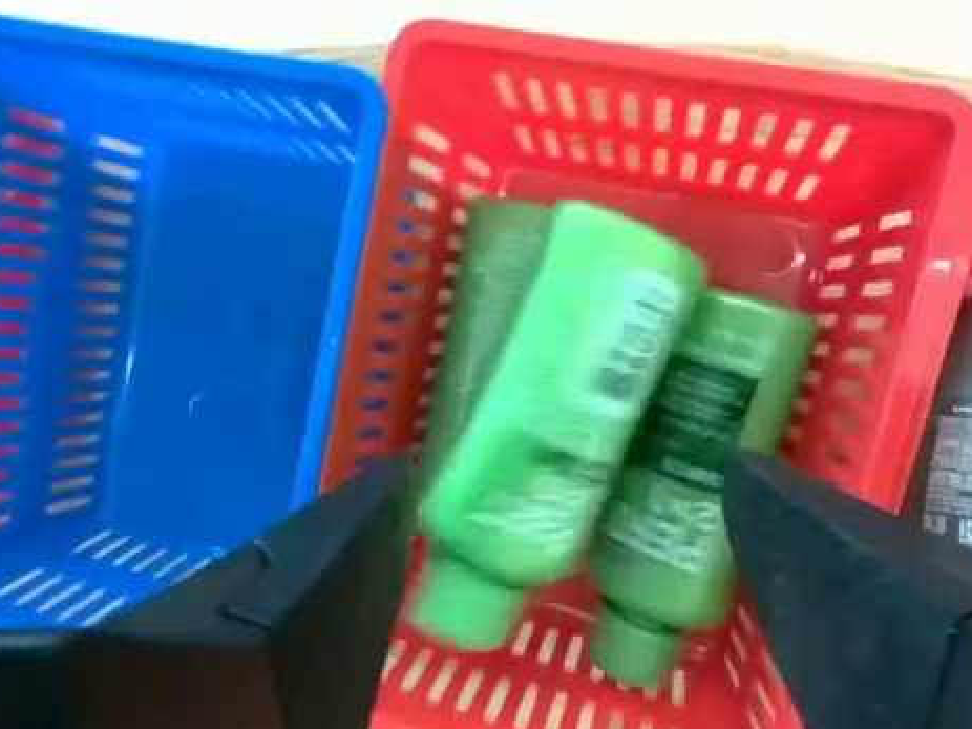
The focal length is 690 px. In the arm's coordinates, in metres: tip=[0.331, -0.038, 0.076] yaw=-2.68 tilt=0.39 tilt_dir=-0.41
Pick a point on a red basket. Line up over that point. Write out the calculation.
Red basket: pixel (721, 146)
Where the gripper would land: (614, 450)
Offset right in the picture ≈ 0.021 m
Offset up in the picture ≈ 0.068 m
Picture right, in the arm's axes = (cos(yaw), sin(yaw)) = (cos(-2.68), sin(-2.68)) = (-0.895, -0.445)
Picture up, in the arm's axes = (-sin(yaw), cos(yaw)) = (0.445, -0.895)
Move = offset right × picture right + offset up × picture up = 0.021 × (-0.895, -0.445) + 0.068 × (0.445, -0.895) = (0.011, -0.070) m
Target = tip + move = (0.331, -0.038) + (0.011, -0.070) = (0.342, -0.108) m
Length of the move = √(0.011² + (-0.070)²) = 0.071 m
Lined up already (within 0.02 m)? 0.071 ≥ 0.02, so no
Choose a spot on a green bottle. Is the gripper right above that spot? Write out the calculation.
Green bottle: pixel (664, 568)
Where the gripper would land: (614, 450)
Offset right in the picture ≈ 0.011 m
Offset up in the picture ≈ -0.030 m
Picture right, in the arm's axes = (cos(yaw), sin(yaw)) = (cos(-2.68), sin(-2.68)) = (-0.895, -0.445)
Picture up, in the arm's axes = (-sin(yaw), cos(yaw)) = (0.445, -0.895)
Move = offset right × picture right + offset up × picture up = 0.011 × (-0.895, -0.445) + (-0.030) × (0.445, -0.895) = (-0.023, 0.022) m
Target = tip + move = (0.331, -0.038) + (-0.023, 0.022) = (0.308, -0.016) m
Length of the move = √((-0.023)² + 0.022²) = 0.032 m
Lined up (within 0.02 m)? 0.032 ≥ 0.02, so no
